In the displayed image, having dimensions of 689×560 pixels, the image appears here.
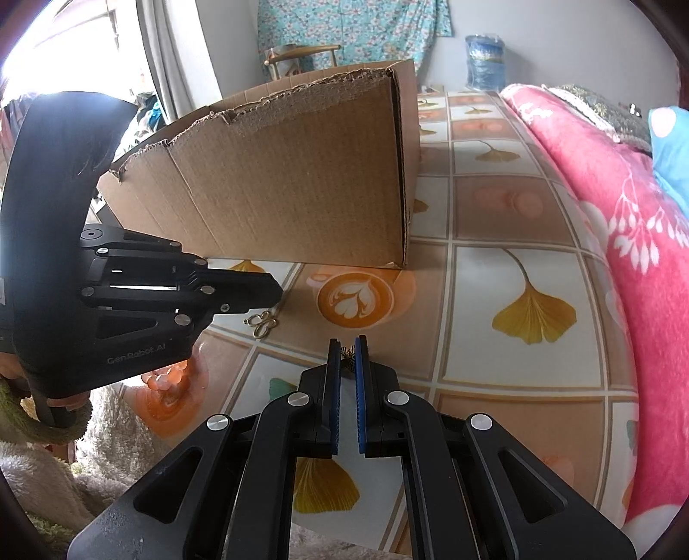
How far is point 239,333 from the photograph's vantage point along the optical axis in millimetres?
147

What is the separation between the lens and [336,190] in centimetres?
12.5

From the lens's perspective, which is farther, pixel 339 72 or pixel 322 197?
pixel 339 72

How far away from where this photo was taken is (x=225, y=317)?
157 mm

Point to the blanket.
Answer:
[624,224]

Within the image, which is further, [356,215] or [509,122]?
[509,122]

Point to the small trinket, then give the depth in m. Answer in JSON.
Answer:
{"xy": [260, 323], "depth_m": 0.148}

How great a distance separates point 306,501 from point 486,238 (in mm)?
182

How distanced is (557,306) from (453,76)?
6.295ft

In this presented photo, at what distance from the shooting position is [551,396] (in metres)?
0.09

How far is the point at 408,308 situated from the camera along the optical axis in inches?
5.53

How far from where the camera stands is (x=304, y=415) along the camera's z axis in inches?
2.87

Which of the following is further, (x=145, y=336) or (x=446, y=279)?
(x=446, y=279)

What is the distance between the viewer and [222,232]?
17.0 centimetres

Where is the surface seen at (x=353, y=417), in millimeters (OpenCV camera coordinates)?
(1, 60, 107)

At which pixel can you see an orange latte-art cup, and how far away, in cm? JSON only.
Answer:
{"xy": [355, 297], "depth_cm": 15.1}

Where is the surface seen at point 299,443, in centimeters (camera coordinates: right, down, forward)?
(-1.5, 4.6, 6.5)

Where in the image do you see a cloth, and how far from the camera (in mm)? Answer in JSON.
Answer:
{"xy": [508, 241], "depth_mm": 153}

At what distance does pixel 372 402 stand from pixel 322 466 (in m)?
0.05

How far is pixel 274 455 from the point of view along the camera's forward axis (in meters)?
0.05

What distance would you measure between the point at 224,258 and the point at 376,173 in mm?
145
